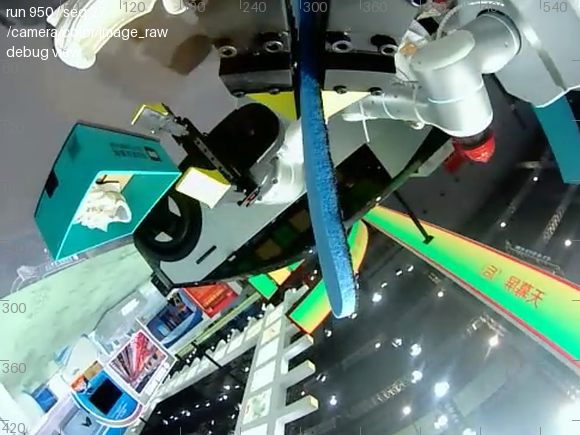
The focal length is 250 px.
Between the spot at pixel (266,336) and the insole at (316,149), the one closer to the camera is the insole at (316,149).
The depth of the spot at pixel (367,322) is 6.41 meters.
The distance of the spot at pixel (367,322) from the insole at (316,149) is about 7.29 meters.
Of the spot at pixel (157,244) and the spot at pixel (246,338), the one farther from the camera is the spot at pixel (246,338).
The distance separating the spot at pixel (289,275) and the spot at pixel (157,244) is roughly 4.54 meters.
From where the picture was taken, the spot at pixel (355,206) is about 2.78 meters away.
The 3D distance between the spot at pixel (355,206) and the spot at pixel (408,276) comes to 4.96 meters.
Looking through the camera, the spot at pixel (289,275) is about 6.90 meters away.
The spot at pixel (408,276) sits 6.56 meters from the camera.
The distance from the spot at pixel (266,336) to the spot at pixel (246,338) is 0.64 meters.
